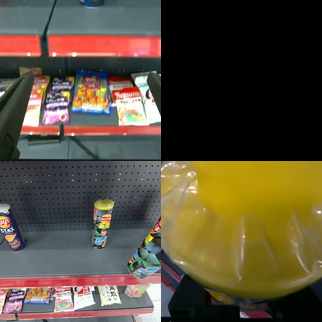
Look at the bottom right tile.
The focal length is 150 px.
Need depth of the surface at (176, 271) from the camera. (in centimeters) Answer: Roughly 72.7 cm from the viewpoint.
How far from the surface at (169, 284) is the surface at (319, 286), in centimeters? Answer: Roughly 108.0 cm in a straight line.
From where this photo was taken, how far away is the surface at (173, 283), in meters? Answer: Maybe 1.083 m.
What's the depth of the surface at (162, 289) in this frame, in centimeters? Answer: Close to 113.6 cm.
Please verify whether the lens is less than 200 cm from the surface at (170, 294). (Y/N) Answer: Y
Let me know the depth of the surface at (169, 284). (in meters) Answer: Roughly 1.089 m.
